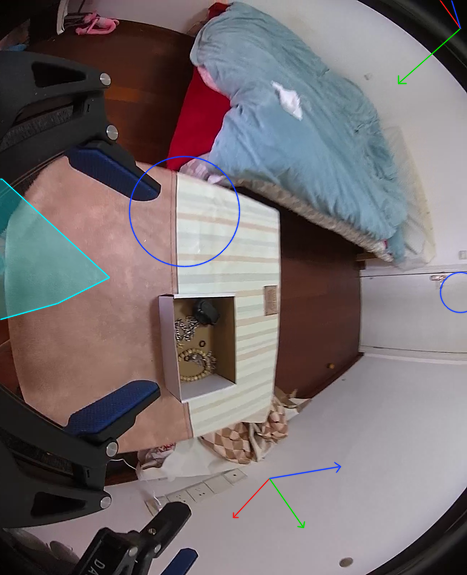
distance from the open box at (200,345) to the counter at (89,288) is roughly 24 cm
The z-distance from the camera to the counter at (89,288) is 31 cm.
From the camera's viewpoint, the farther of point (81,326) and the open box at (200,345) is the open box at (200,345).
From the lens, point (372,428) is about 84 cm away.
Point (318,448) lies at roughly 81 cm from the camera.
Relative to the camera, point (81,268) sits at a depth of 30 cm.
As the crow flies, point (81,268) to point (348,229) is 110 cm.
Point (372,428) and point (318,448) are 37 cm apart.
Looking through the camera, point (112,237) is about 33 cm away.
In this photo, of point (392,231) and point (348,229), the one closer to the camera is point (348,229).
